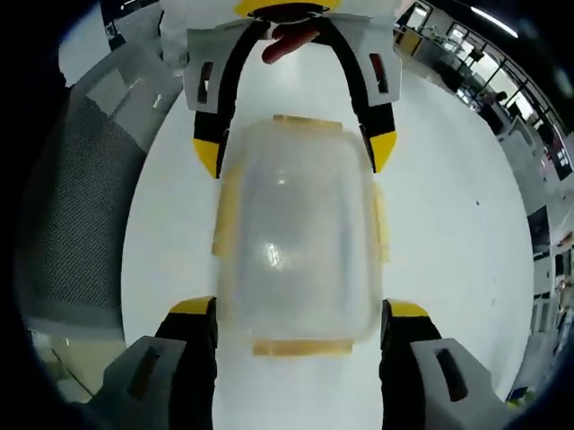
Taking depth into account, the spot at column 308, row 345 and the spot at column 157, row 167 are 27.6 cm apart.
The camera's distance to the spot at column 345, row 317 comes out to 16.7 cm.
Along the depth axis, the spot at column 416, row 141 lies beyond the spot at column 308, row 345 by 11.0 cm.
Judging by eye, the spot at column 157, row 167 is 19.8 cm from the camera.
